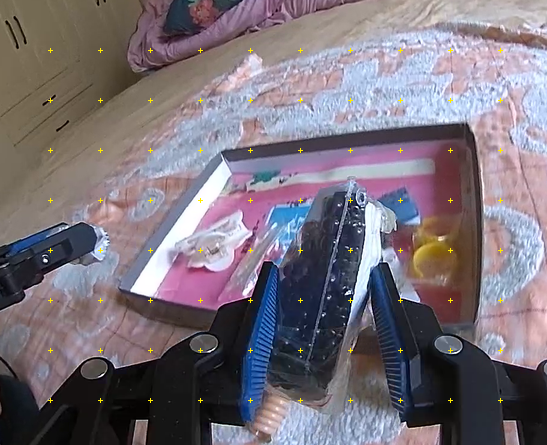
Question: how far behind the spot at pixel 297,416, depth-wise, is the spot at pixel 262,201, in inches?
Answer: The spot at pixel 262,201 is farther by 7.2 inches.

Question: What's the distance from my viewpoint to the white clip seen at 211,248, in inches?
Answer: The depth is 13.6 inches.

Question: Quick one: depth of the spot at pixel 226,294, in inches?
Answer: Maybe 12.6 inches.

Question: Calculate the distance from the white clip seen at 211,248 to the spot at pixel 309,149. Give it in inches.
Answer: roughly 6.4 inches

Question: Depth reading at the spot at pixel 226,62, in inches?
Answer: Roughly 45.1 inches.

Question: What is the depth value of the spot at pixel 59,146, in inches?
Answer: It's 49.1 inches away.

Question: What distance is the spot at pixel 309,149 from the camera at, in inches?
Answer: Looks like 16.2 inches.

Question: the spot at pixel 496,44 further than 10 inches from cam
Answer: yes

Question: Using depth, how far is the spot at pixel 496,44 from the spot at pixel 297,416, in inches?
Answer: I get 25.9 inches.

